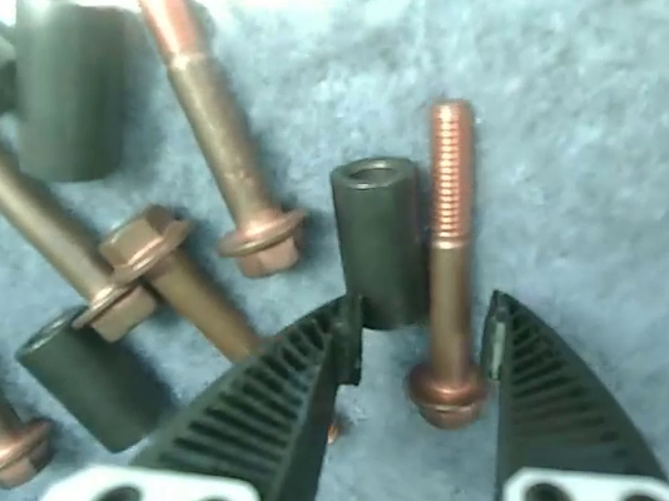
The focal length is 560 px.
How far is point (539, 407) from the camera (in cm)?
9.1
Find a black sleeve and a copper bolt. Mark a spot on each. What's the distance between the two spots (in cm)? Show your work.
Black sleeve: pixel (381, 237), depth ≈ 11.3 cm
Copper bolt: pixel (446, 242), depth ≈ 11.9 cm
Difference in the image plane ≈ 1.4 cm
Depth difference = 11.9 - 11.3 = 0.6 cm
Total distance = sqrt(difference in the image plane^2 + depth difference^2) = sqrt(1.4^2 + 0.6^2) = 1.5 cm
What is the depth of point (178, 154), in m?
0.12
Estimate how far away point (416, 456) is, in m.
0.15
